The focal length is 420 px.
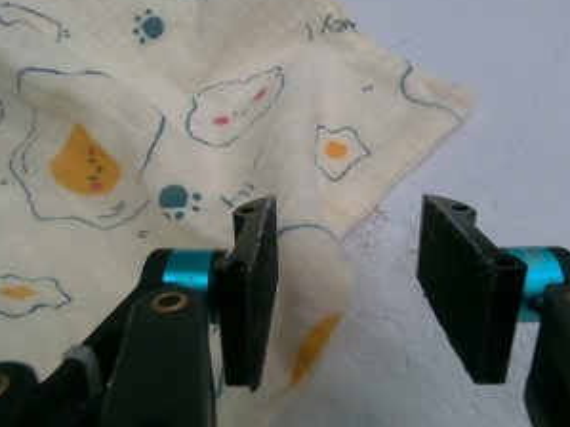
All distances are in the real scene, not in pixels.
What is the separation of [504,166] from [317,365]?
112mm

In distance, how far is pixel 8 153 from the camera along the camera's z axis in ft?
0.61

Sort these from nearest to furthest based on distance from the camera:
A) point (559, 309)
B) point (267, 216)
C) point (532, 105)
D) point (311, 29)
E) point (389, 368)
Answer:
point (559, 309), point (267, 216), point (389, 368), point (532, 105), point (311, 29)

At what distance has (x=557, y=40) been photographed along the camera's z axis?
0.698 feet

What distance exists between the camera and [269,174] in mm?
164

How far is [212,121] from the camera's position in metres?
0.19

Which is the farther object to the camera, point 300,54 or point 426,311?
point 300,54

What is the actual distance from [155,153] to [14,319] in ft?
0.25

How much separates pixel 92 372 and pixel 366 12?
0.790 ft

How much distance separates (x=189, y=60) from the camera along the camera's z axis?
0.20 meters

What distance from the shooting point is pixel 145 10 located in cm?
20.4

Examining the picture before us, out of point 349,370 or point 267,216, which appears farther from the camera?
point 349,370

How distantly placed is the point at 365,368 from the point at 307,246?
0.04m

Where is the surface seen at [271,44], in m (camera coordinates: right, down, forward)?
(-0.006, -0.084, 0.208)

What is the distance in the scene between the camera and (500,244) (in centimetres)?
14.7

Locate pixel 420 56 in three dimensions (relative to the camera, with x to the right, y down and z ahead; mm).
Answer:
(71, -82, 213)

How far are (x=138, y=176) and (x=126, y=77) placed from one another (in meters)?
0.06

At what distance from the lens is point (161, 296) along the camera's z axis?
71mm

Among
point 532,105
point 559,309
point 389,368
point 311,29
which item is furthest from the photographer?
point 311,29

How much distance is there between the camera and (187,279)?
0.08 m

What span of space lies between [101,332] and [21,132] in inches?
6.33

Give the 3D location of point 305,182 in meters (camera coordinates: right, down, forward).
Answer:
(0.008, -0.012, 0.154)
